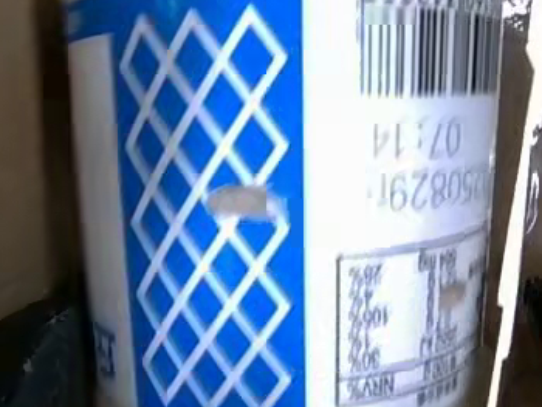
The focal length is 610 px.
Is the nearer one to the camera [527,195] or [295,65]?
[295,65]

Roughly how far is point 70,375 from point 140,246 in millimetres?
22

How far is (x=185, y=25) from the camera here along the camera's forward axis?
6.3 centimetres

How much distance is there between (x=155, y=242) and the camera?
0.219ft

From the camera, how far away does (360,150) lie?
0.063 metres

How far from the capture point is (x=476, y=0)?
0.229 ft

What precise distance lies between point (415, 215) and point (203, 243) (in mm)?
23

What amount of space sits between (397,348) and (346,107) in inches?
1.08

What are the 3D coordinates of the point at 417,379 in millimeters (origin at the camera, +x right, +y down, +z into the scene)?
(17, 21, 70)

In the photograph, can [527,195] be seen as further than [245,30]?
Yes

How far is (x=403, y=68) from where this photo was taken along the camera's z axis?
6.4 centimetres

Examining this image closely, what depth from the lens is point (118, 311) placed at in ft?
0.234

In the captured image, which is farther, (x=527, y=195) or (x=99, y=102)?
(x=527, y=195)

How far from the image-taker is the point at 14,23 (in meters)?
0.081

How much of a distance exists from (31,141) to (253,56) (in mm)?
35

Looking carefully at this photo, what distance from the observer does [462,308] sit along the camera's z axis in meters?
0.075

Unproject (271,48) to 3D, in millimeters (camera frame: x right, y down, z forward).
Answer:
(0, -15, 61)

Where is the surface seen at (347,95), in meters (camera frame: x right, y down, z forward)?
(0.008, -0.011, 0.062)

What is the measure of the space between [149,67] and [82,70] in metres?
0.011

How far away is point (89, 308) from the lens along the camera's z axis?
8.0 cm
